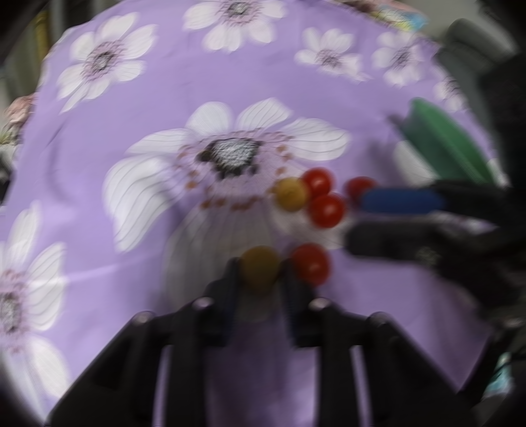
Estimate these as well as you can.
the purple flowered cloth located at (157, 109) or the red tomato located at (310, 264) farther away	the purple flowered cloth
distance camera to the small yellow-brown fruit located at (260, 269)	11 centimetres
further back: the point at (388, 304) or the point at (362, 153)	the point at (362, 153)
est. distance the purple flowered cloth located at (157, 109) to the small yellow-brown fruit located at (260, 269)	25 centimetres
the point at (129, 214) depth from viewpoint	12 centimetres
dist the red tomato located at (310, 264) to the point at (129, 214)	13 centimetres
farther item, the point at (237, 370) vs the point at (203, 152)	the point at (203, 152)
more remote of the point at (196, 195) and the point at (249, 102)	the point at (249, 102)
